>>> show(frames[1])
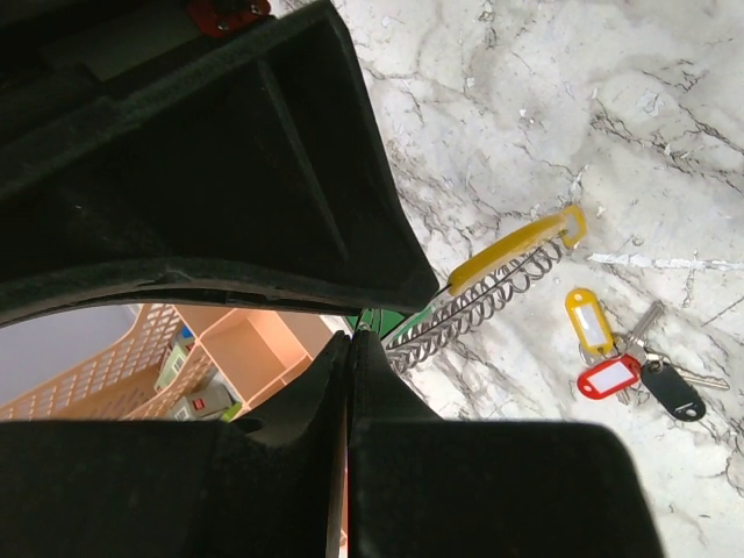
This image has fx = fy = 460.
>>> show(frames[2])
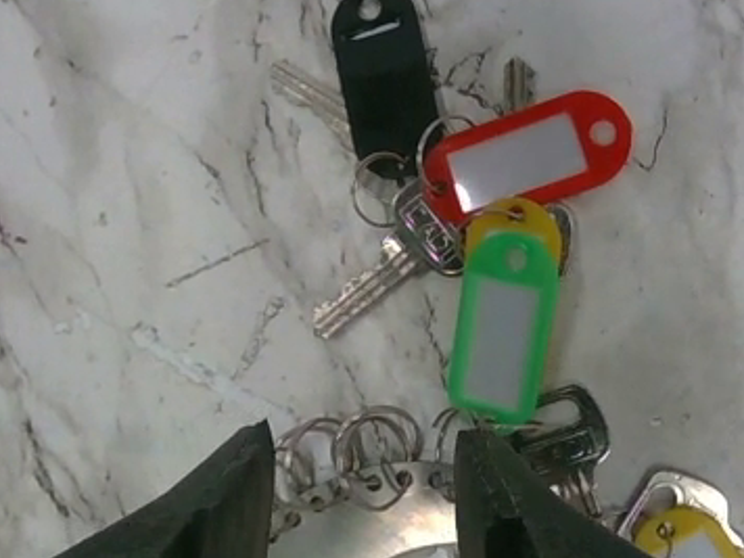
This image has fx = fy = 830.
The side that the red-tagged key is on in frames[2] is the right.
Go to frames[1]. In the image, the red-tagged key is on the right.
